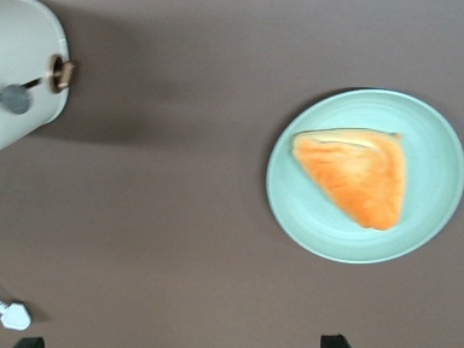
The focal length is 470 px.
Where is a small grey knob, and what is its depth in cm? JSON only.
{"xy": [12, 99], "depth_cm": 36.5}
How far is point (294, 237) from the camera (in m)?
0.522
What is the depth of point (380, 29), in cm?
44.8
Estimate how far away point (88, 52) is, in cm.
49.1
